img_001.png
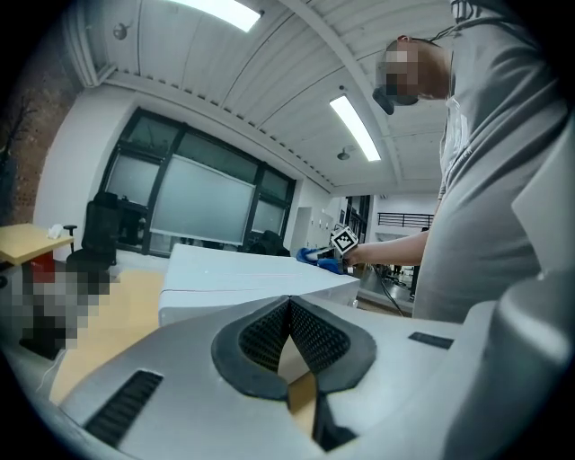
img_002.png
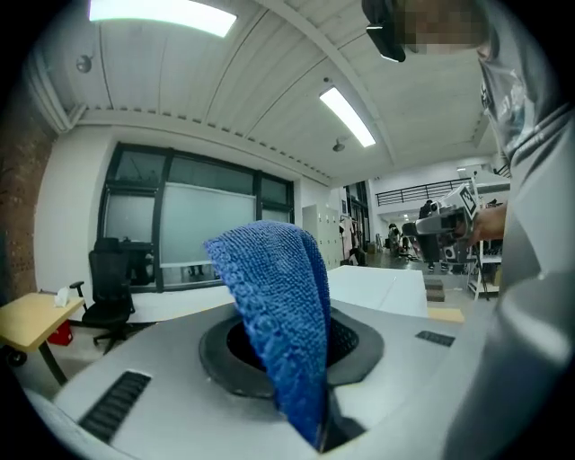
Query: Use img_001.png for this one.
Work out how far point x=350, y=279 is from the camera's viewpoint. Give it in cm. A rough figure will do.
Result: Maybe 35 centimeters.
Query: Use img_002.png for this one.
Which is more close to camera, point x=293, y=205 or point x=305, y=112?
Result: Point x=305, y=112 is the nearer one.
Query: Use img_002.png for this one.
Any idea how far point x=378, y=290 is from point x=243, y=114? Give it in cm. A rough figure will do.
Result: That's roughly 235 centimeters.
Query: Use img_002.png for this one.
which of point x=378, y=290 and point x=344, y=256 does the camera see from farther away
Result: Point x=344, y=256 is the more distant one.
